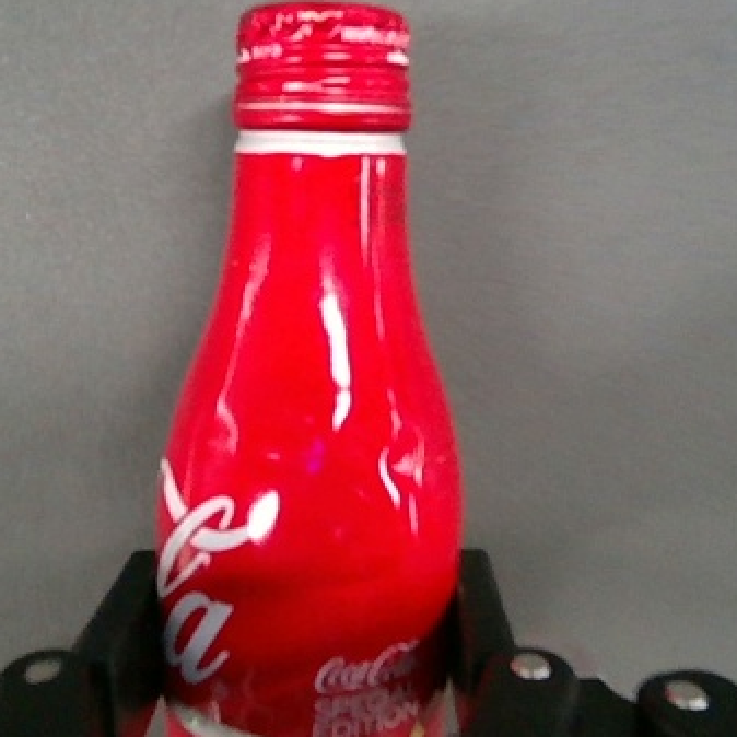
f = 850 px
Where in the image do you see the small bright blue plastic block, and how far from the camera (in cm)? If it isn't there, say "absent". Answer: absent
What size is the red cap along its longest edge? If it isn't there, say "absent". Answer: 2.6 cm.
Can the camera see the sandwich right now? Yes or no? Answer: No.
